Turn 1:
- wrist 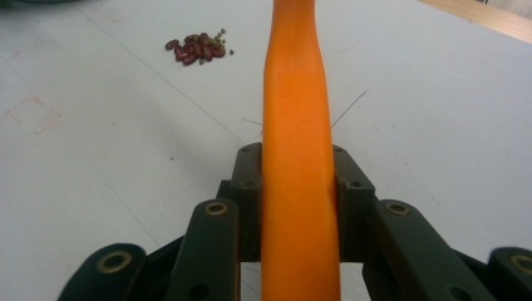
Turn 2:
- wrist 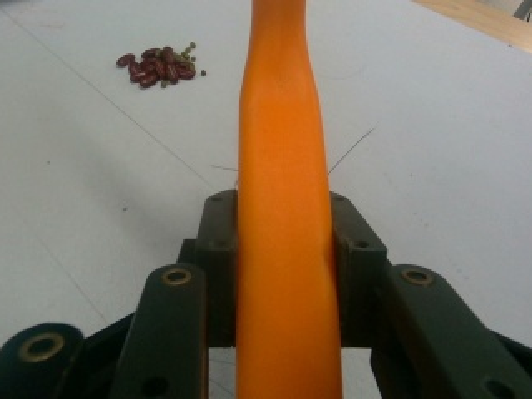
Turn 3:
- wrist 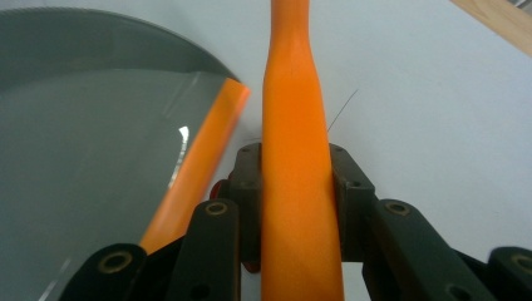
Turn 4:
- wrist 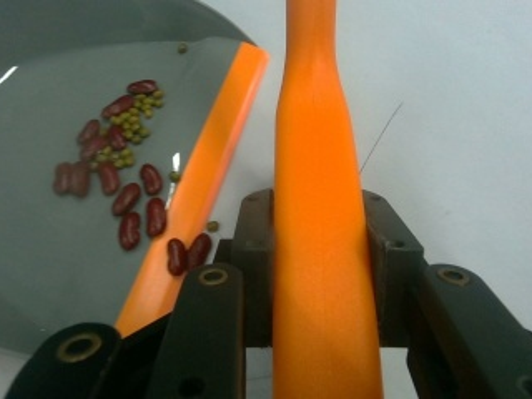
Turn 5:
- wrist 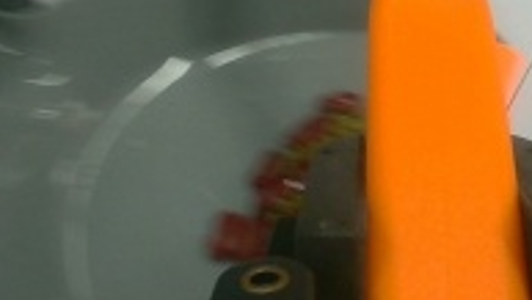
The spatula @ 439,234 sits 0.081 meters from the camera.
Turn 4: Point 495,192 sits 0.168 meters from the camera.
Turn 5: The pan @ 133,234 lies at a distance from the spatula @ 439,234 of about 0.137 meters.
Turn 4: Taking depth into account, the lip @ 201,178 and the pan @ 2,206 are 0.090 meters apart.
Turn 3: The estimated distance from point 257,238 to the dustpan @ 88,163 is 0.120 meters.
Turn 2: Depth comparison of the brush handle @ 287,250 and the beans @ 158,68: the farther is the beans.
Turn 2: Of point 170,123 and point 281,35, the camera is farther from point 170,123.
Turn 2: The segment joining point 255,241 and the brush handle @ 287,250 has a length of 0.007 meters.
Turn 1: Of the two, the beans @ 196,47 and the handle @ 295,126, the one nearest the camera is the handle.
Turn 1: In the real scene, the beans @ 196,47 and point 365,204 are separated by 0.248 meters, point to point.
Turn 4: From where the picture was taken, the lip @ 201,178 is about 0.163 meters away.
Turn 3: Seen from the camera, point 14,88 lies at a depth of 0.166 meters.
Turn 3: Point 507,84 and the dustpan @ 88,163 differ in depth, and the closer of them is the dustpan @ 88,163.
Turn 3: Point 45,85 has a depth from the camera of 0.169 meters.
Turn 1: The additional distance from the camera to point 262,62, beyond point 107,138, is 0.052 meters.
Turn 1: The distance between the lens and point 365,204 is 0.075 meters.
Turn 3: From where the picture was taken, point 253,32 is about 0.205 meters away.
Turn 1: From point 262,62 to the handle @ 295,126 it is 0.194 meters.
